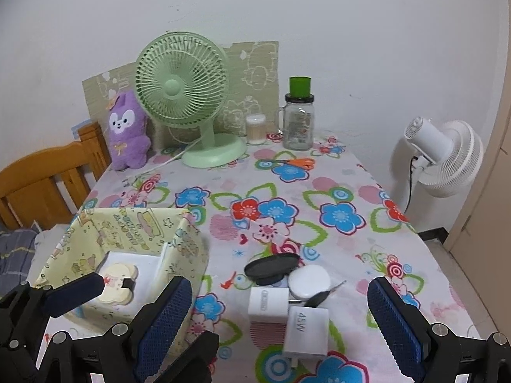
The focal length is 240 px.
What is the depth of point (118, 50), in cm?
43.0
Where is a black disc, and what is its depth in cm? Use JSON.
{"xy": [272, 265], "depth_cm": 30.0}
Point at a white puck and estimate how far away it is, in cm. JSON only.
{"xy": [309, 281], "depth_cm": 28.7}
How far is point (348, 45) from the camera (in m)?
0.55
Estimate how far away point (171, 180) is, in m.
0.51
